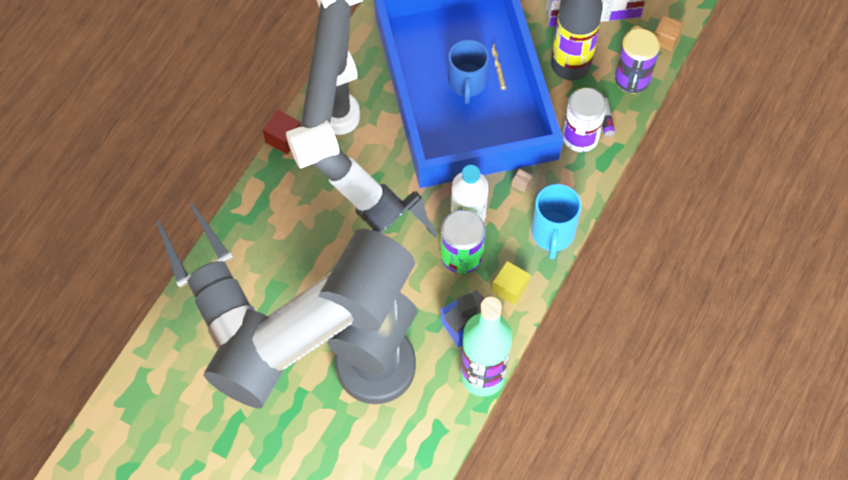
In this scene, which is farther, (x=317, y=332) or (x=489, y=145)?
(x=489, y=145)

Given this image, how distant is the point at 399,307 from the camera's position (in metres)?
2.143

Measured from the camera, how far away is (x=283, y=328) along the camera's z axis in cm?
201.2

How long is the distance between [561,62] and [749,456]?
113.4 centimetres

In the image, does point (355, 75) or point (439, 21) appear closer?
point (355, 75)

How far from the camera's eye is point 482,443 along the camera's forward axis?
316.4 centimetres

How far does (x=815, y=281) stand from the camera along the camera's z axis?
10.952 ft

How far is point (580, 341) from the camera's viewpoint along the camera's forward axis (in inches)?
128.77

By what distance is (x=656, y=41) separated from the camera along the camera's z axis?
8.114 ft

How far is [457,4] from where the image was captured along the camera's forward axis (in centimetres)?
264.5

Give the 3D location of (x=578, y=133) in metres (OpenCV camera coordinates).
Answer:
(0.274, -0.189, 2.455)

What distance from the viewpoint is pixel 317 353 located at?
7.704 feet

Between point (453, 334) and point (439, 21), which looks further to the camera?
point (439, 21)

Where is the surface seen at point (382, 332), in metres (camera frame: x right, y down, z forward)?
(-0.063, 0.141, 2.102)

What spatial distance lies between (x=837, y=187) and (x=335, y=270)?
187.5 cm

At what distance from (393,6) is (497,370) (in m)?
0.775

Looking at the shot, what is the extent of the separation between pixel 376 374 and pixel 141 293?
4.018ft
